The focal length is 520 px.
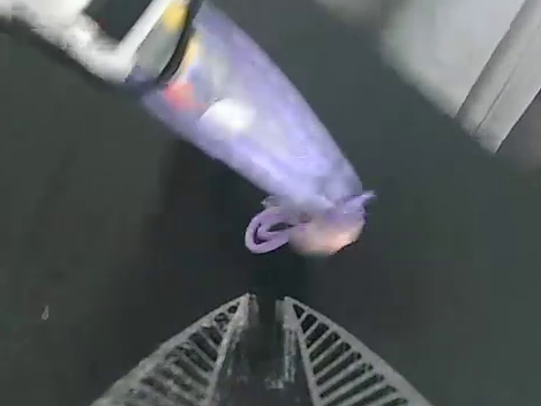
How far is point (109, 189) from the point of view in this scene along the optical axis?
36.6cm

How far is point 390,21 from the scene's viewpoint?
53.5 centimetres

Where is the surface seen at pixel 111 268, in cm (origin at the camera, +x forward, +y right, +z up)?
(34.5, -10.3, -4.2)

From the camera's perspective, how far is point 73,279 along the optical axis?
1.107 feet

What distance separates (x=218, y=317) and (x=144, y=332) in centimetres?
22.9

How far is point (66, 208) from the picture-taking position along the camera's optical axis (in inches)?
13.99

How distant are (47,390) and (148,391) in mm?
252

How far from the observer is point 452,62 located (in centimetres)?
55.5

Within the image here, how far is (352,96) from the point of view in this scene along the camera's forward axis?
17.49 inches

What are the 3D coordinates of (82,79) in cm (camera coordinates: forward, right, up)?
(39.7, -13.7, 9.0)

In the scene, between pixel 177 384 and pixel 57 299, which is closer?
pixel 177 384

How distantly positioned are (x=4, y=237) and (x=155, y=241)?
0.091m

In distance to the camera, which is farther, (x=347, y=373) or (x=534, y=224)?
(x=534, y=224)

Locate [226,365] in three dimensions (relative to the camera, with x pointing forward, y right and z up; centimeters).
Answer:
(10.9, -0.9, -3.4)

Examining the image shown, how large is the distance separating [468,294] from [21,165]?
331 millimetres

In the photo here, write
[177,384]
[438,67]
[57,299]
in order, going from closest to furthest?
[177,384] < [57,299] < [438,67]

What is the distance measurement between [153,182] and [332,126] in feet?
0.495

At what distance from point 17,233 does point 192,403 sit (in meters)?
0.288

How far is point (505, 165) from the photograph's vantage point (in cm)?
44.8

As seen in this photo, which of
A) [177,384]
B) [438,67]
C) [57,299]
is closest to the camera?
[177,384]

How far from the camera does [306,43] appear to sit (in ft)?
1.500

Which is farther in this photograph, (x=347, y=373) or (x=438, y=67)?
(x=438, y=67)

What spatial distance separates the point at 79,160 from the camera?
37.1 cm
